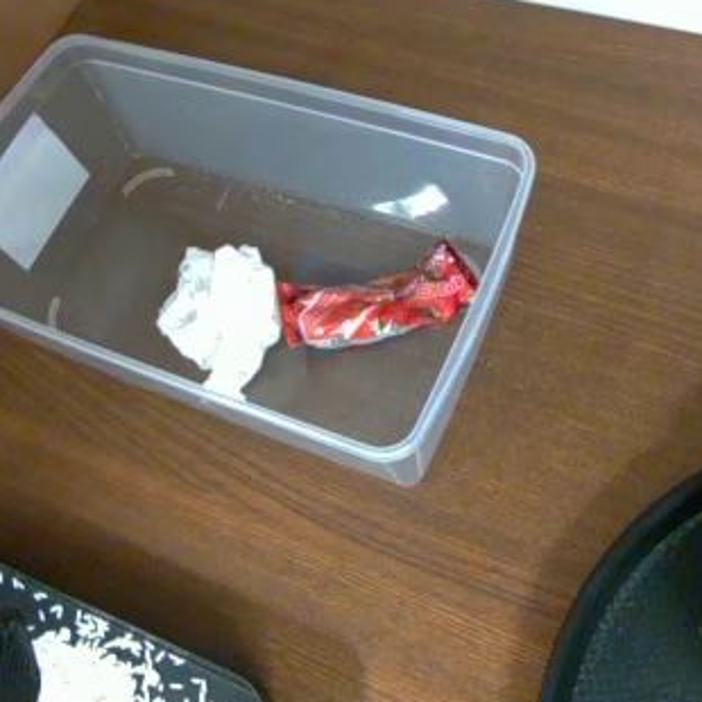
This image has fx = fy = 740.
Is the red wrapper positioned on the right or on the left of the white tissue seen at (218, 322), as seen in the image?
Right.
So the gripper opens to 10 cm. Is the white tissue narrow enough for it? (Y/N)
Y.
